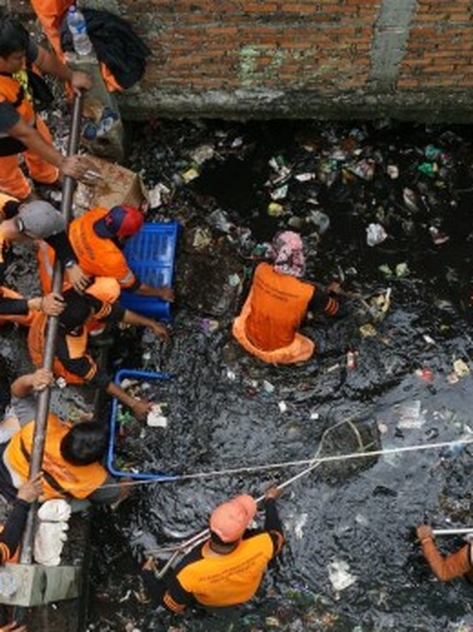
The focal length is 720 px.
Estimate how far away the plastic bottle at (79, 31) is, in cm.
483.6
